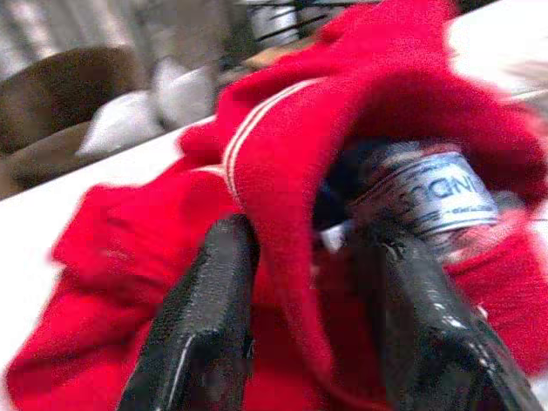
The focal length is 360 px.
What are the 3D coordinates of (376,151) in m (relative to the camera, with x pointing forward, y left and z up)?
(0.096, -0.028, 0.014)

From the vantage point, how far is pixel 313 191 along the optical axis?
8.1 centimetres

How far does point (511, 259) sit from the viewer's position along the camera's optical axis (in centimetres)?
8.5

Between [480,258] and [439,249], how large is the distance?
0.011m

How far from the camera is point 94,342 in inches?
6.10

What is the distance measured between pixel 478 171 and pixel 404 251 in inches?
1.82

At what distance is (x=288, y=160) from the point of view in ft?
0.266

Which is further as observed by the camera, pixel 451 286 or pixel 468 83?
pixel 468 83

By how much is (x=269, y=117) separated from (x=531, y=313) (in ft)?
0.271

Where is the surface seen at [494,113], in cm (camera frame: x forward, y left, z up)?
(8.9, -5.7, 2.4)

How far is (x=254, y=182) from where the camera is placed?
0.287 feet

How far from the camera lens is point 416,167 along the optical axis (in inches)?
3.56

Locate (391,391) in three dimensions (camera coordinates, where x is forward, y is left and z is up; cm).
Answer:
(7.1, -2.4, -3.8)

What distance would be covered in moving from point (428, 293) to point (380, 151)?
4.5 cm

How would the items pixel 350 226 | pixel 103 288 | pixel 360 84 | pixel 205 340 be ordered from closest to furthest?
pixel 205 340
pixel 360 84
pixel 350 226
pixel 103 288

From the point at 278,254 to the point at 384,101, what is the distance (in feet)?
0.150

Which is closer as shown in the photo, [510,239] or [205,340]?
[205,340]

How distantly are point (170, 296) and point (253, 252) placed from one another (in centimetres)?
2.5

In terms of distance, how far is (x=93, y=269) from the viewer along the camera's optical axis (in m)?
0.159

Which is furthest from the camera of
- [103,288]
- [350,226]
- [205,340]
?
[103,288]

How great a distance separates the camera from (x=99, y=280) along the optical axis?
158 millimetres

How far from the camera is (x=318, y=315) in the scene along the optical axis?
87 mm
